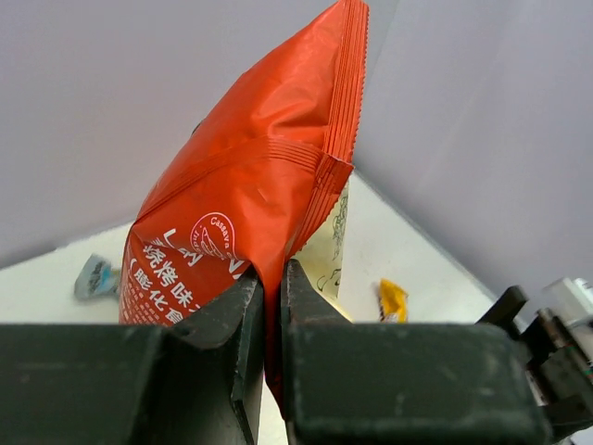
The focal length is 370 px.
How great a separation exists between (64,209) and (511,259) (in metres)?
0.859

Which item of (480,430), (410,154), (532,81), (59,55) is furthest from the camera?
(410,154)

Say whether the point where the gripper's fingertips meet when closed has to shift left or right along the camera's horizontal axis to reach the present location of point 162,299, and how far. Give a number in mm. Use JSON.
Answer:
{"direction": "left", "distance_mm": 49}

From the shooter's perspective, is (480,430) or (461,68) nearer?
(480,430)

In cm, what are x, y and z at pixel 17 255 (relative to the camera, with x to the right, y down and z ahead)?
(-47.8, 5.1, 63.2)

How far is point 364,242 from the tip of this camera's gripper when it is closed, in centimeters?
66.8

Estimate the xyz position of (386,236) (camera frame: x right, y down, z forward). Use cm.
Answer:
(21.8, 2.4, 81.6)

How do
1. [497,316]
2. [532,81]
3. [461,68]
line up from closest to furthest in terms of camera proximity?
[497,316], [532,81], [461,68]

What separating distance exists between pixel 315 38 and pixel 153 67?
46.4 cm

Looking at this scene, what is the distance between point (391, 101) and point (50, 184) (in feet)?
2.313

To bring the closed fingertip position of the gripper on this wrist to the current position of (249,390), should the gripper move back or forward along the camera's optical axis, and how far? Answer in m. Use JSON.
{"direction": "back", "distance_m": 0.067}

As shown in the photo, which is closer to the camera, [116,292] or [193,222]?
[193,222]

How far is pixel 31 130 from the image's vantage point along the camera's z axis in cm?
50.4

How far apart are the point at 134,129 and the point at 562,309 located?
2.025 feet

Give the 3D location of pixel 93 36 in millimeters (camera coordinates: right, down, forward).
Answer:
(-257, -248, 470)

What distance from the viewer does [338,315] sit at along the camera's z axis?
88mm

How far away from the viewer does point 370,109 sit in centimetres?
89.4

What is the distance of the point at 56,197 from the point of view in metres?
0.599

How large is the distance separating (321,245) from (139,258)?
0.081 meters

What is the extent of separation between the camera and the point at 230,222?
0.127 meters

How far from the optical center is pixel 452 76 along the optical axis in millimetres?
702

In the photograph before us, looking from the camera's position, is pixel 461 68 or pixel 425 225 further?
pixel 425 225

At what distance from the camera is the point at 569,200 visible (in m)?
0.621

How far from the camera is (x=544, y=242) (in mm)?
678

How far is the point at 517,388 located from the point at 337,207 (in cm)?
13.8

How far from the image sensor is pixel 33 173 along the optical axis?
21.54 inches

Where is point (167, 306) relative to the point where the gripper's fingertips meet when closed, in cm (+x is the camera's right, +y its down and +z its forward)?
(-4.7, 1.7, 0.5)
